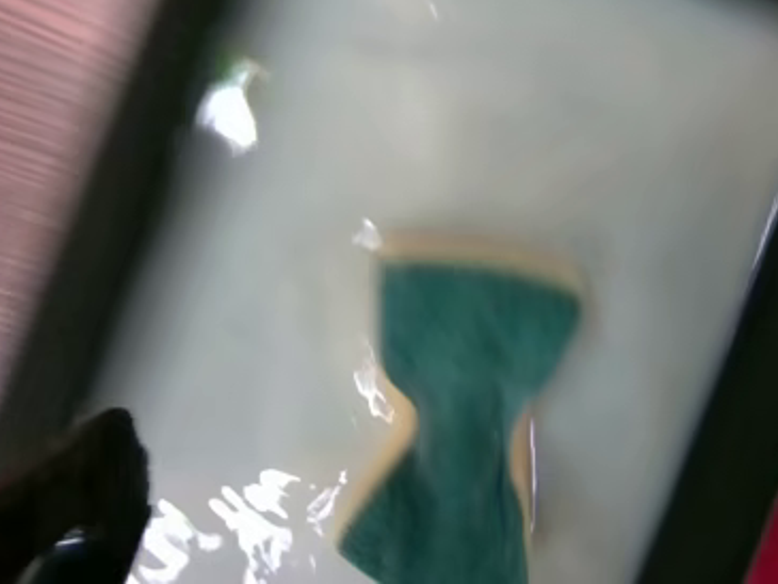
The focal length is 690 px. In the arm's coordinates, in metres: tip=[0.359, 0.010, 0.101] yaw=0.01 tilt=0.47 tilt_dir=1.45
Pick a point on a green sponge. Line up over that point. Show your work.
Green sponge: pixel (480, 305)
Spot straight below the gripper: (464, 336)
Offset right in the image ~ 0.004 m
Offset up in the image ~ 0.008 m
Image right, in the arm's axes = (cos(yaw), sin(yaw)) = (cos(0.01), sin(0.01)) = (1.000, 0.010)
Image up, in the arm's axes = (-sin(yaw), cos(yaw)) = (-0.010, 1.000)
Move = offset right * image right + offset up * image up = 0.004 * (1.000, 0.010) + 0.008 * (-0.010, 1.000) = (0.004, 0.008) m
Target = tip + move = (0.359, 0.010) + (0.004, 0.008) = (0.363, 0.018) m
Distance to move = sqrt(0.004**2 + 0.008**2) = 0.009 m
Lined up before the move (within 0.02 m)? 0.009 < 0.02, so yes
